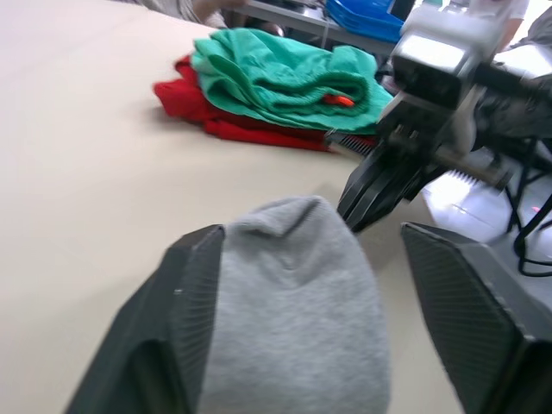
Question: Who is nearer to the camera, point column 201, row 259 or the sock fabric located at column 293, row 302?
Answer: point column 201, row 259

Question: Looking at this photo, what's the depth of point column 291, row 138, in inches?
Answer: 13 in

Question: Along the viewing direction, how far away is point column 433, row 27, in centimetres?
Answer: 17 cm

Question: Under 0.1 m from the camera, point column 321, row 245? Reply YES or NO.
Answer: NO

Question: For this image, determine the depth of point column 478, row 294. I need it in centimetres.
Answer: 6 cm

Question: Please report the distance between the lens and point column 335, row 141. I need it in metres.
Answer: 0.28 m

